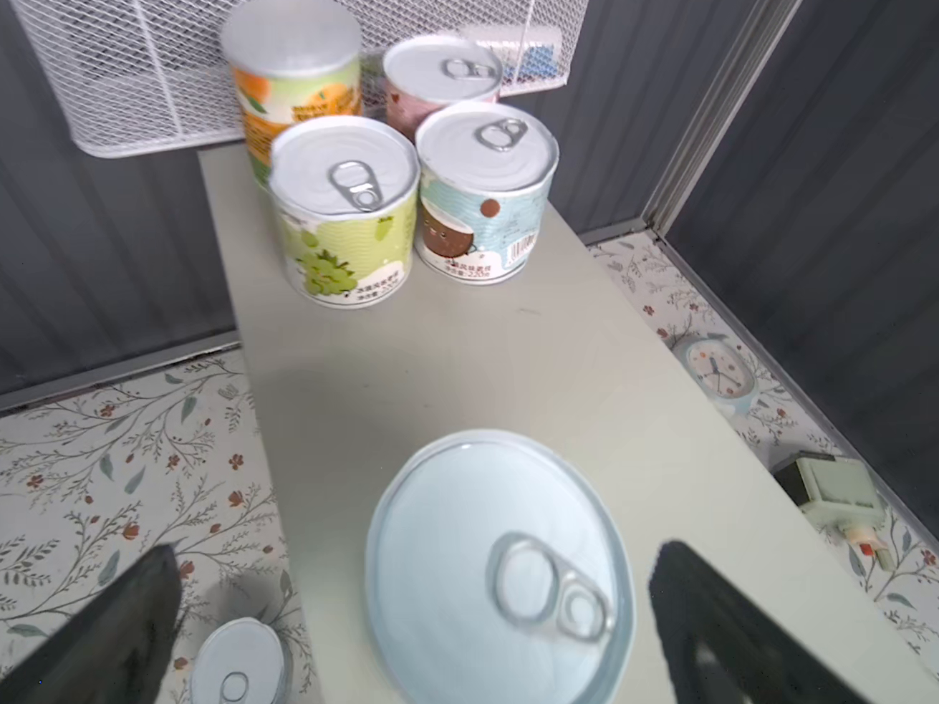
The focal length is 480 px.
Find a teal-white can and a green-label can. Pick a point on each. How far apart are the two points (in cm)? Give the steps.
Teal-white can: pixel (484, 146), depth ~ 25.6 cm
Green-label can: pixel (346, 170), depth ~ 23.7 cm
Gap across the image ~ 7.3 cm
Depth gap = 25.6 - 23.7 = 1.9 cm
Straight-line distance = sqrt(gap across the image**2 + depth gap**2) = sqrt(7.3**2 + 1.9**2) = 7.5 cm
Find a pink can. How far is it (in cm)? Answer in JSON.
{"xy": [441, 71], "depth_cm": 29.8}
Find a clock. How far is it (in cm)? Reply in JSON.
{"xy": [709, 355], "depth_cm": 65.6}
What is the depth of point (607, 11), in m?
0.548
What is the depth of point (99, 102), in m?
0.301
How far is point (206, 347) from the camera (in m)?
0.652
